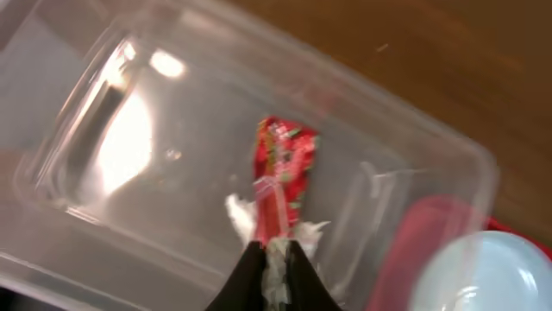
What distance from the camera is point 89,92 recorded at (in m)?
0.244

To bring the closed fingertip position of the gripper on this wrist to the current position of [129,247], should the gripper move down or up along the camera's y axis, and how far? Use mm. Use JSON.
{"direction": "down", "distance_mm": 45}

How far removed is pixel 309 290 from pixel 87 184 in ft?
0.803

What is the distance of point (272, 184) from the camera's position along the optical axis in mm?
235

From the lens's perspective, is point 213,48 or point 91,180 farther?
point 213,48

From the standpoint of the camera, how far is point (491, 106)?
12.84 inches

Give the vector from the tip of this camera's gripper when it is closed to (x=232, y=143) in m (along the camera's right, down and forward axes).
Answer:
(-0.041, -0.046, 0.168)

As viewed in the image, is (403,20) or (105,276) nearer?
(105,276)

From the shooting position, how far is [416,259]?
28.9 cm

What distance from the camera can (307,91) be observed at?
28.3 centimetres

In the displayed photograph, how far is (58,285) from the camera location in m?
0.228

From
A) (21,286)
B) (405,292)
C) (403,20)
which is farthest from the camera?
(403,20)

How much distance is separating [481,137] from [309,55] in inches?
8.72

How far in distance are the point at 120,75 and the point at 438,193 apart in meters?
0.338

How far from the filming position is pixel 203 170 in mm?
257

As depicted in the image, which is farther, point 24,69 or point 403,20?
point 403,20

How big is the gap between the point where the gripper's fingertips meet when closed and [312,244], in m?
0.146

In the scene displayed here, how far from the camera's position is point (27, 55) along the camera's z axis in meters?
0.237

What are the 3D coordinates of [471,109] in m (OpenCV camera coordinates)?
(0.225, -0.055, 0.321)

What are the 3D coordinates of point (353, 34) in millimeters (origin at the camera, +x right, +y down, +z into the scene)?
(82, -131, 299)

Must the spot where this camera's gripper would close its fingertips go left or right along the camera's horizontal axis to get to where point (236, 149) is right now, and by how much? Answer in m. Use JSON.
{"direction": "left", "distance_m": 0.037}

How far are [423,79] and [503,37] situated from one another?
12.8cm

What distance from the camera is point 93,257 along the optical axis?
0.235 meters

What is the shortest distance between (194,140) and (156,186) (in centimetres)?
5.2

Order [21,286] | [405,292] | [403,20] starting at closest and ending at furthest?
[21,286] → [405,292] → [403,20]

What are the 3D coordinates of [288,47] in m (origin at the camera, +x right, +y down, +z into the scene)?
(0.012, -0.110, 0.284)

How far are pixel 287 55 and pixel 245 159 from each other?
11.3 centimetres
